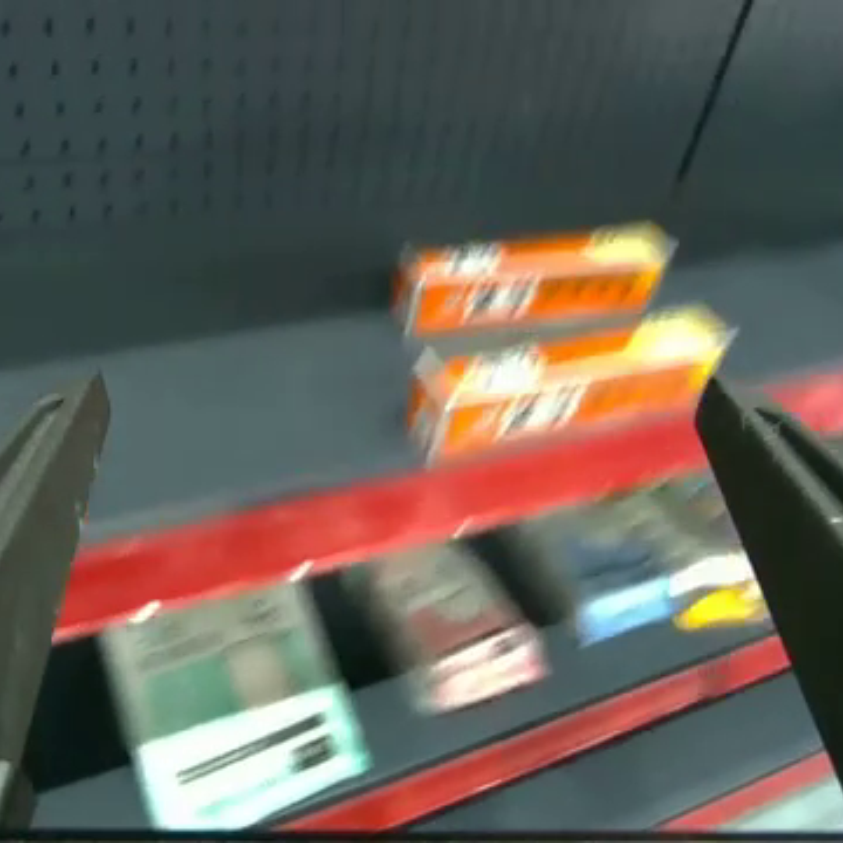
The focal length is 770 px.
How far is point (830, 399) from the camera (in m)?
0.511
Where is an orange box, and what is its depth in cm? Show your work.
Position in the image: (567, 277)
Opposite edges: (530, 239), (540, 323)
Span in pixels = √((540 − 530)² + (323 − 239)²) = 85 px
True span ≈ 5.6 cm
Distance = focal length × true span ÷ span in pixels = 770 × 5.6 ÷ 85 = 50.7 cm
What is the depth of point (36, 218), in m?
0.535
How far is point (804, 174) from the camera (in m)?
0.800
